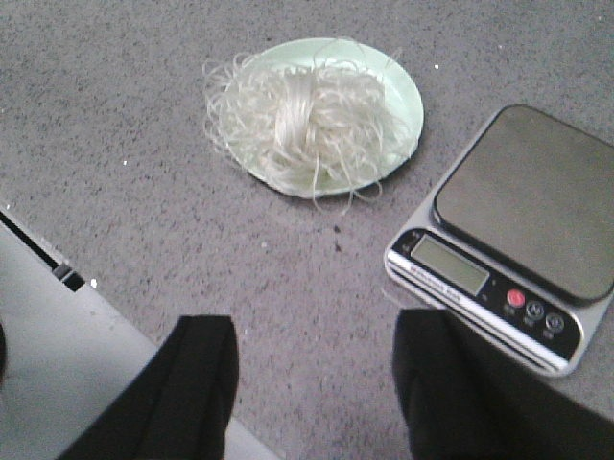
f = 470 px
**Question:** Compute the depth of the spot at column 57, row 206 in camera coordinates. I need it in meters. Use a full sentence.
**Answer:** The spot at column 57, row 206 is at a depth of 0.411 m.

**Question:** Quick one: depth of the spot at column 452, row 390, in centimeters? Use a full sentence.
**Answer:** From the lens, the spot at column 452, row 390 is about 8.6 cm away.

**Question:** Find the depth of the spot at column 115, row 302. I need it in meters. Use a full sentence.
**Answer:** In camera coordinates, the spot at column 115, row 302 has a depth of 0.368 m.

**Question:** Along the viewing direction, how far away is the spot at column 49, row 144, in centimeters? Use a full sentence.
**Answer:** Measured from the camera, the spot at column 49, row 144 is 44.3 cm away.

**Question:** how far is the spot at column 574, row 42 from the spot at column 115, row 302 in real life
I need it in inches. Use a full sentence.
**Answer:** The spot at column 115, row 302 and the spot at column 574, row 42 sit about 19.9 in from each other.

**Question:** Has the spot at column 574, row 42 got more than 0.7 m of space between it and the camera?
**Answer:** Nope

